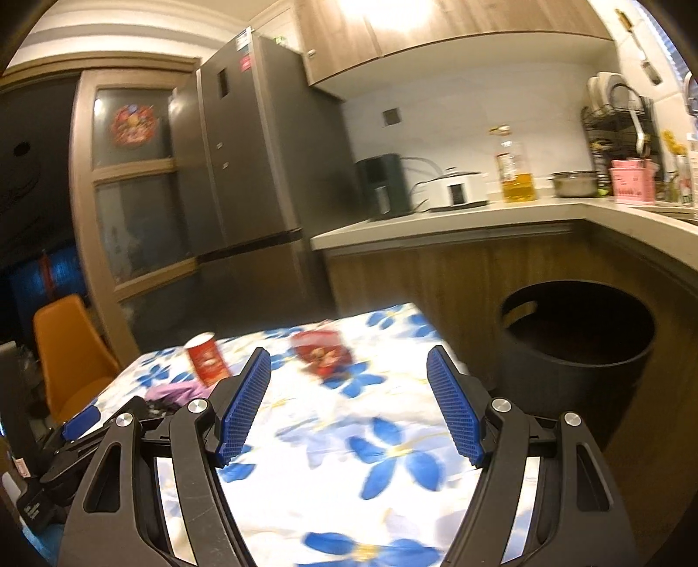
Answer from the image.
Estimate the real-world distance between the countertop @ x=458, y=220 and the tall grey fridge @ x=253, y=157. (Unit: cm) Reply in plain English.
As the crow flies, the countertop @ x=458, y=220 to the tall grey fridge @ x=253, y=157 is 75.3 cm.
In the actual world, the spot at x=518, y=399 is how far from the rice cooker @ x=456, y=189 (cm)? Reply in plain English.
The distance of the spot at x=518, y=399 from the rice cooker @ x=456, y=189 is about 90.1 cm.
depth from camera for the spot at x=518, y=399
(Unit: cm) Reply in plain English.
Looking through the camera, the spot at x=518, y=399 is about 22.4 cm away.
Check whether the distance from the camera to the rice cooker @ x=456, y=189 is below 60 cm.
Nope
